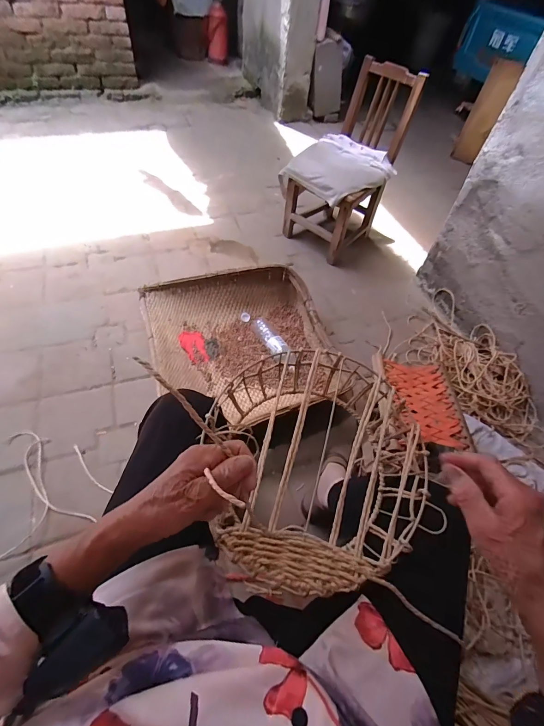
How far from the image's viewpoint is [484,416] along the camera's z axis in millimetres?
1149

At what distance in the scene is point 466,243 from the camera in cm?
126.8

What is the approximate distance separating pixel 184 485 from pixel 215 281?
1034mm

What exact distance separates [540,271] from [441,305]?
41.3cm

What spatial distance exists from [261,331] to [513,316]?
0.840m

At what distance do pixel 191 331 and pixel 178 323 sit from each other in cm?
5.6

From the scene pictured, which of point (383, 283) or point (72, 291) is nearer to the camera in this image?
point (72, 291)

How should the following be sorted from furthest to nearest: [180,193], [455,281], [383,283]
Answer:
[180,193]
[383,283]
[455,281]

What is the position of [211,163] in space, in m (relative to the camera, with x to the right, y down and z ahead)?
(-0.349, -1.152, 2.002)

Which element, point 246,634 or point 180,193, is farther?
point 180,193

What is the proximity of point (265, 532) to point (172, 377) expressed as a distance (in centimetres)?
74.7

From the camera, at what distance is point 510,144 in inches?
40.57

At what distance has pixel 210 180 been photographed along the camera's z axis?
191.2cm

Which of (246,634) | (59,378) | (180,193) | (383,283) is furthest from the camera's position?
(180,193)

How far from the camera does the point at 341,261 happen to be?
61.46 inches

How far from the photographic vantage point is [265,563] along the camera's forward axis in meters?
0.373

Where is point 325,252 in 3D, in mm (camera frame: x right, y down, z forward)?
(245, -502, 1576)

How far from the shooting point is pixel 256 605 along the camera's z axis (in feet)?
1.641

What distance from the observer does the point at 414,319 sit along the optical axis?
1.399 metres

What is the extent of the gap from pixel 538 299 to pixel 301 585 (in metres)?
1.140

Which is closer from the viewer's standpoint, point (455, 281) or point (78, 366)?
point (78, 366)

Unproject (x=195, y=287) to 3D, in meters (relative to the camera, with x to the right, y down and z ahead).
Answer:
(-0.276, -0.269, 1.240)

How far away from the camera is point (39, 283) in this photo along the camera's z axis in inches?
52.03
